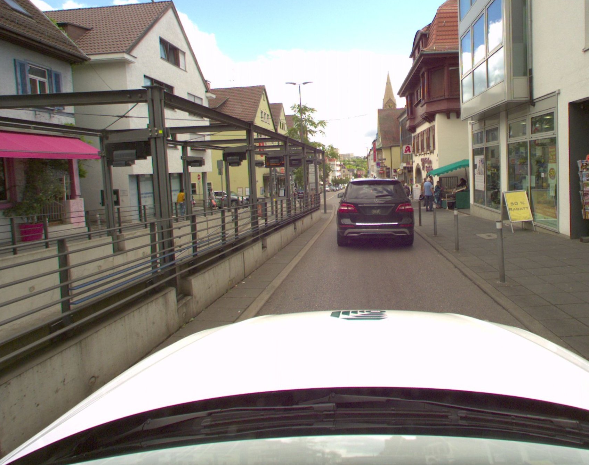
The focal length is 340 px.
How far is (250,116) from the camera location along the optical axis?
37.4 metres

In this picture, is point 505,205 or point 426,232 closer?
point 505,205

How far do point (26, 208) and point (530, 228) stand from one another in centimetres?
1654

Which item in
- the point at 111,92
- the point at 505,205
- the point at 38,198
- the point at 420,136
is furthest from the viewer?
the point at 420,136

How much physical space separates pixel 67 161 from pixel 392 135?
47.2 m

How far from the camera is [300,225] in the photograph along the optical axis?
1068 centimetres

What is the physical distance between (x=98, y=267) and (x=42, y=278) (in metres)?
1.09

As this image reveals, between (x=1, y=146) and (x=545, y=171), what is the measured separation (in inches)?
626

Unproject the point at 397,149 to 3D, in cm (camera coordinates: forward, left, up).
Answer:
(5240, -1721, 1341)

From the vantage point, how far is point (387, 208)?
24.9 ft

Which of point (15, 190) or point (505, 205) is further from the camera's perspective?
point (15, 190)

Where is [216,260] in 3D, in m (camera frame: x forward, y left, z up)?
(5.11, 1.02, -0.36)

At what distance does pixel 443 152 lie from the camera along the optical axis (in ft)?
60.8

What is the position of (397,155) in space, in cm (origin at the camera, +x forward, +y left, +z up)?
(5260, -1730, 1239)

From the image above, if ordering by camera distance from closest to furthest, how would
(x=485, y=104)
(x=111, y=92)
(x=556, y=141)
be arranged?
(x=111, y=92), (x=556, y=141), (x=485, y=104)

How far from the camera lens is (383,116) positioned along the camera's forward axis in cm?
5494

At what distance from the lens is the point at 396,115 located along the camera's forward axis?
5472 centimetres

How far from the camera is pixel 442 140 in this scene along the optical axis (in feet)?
60.4

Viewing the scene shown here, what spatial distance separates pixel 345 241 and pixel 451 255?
8.64 feet

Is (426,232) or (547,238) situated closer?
(547,238)

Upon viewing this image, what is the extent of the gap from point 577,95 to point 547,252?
3468mm

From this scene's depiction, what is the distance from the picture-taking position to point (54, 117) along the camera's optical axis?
14656 mm

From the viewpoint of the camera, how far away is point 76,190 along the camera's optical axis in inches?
632
